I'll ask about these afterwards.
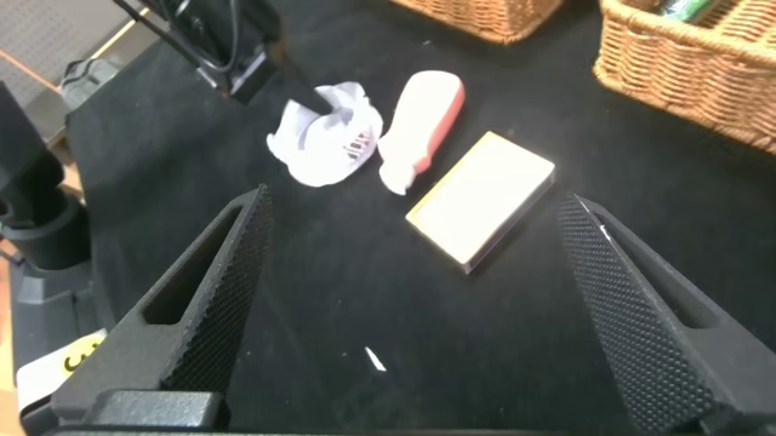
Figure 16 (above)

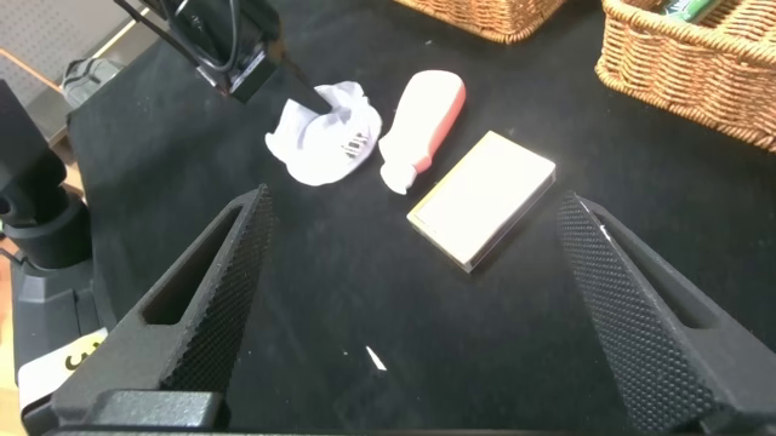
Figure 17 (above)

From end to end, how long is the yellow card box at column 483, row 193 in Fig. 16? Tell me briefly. 9.6 centimetres, roughly.
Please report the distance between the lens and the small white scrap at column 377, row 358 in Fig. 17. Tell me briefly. 27.5 centimetres.
